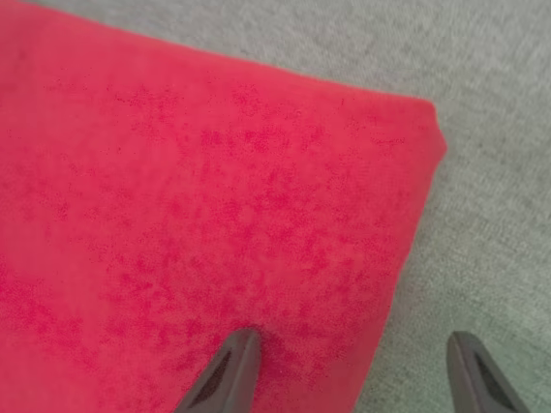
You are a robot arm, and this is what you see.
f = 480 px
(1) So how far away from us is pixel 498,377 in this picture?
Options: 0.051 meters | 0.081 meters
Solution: 0.081 meters
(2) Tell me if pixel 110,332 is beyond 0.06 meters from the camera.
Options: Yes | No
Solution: Yes
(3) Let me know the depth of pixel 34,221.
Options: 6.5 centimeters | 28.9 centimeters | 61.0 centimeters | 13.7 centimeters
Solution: 13.7 centimeters
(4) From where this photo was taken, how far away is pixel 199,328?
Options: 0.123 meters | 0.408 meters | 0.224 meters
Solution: 0.123 meters
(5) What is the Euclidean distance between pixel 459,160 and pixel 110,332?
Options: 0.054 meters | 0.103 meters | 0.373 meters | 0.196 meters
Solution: 0.103 meters
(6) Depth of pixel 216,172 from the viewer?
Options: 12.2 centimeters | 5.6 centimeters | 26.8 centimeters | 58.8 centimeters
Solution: 12.2 centimeters
